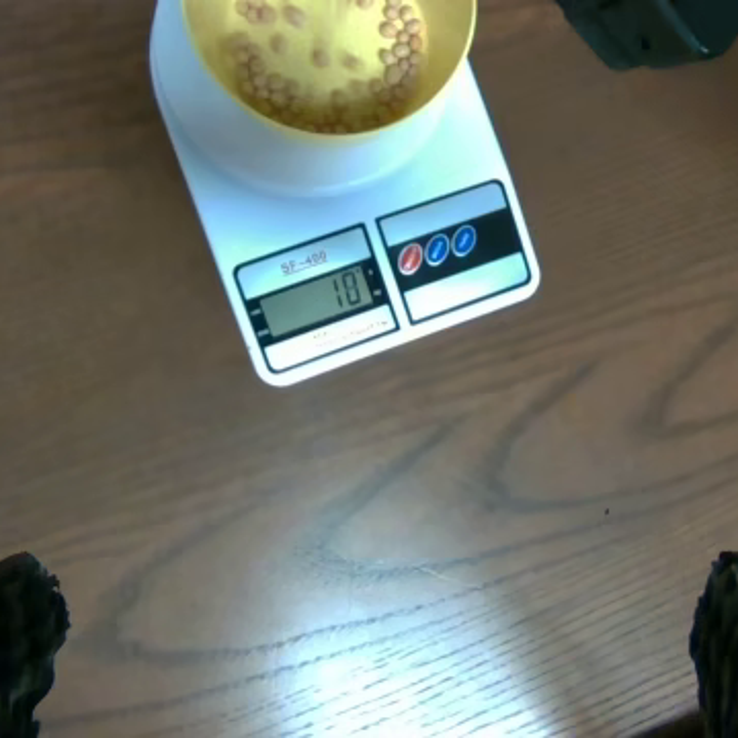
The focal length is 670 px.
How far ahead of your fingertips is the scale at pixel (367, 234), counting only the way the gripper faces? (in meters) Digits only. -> 0.251
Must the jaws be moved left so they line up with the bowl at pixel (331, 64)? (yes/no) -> Yes.
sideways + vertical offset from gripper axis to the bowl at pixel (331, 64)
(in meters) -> 0.024 left and 0.064 up
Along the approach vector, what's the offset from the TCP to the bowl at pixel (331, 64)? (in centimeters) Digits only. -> 26.5
